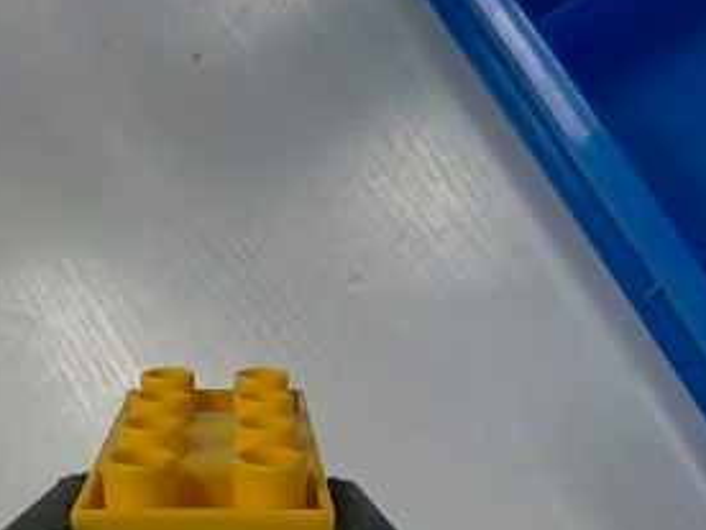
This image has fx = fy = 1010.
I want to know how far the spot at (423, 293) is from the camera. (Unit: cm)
36.2
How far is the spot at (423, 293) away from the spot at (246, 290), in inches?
2.5
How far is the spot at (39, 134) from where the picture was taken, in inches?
15.6
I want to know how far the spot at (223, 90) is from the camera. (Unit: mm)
387
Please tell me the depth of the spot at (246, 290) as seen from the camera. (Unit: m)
0.371
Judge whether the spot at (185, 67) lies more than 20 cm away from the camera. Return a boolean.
true
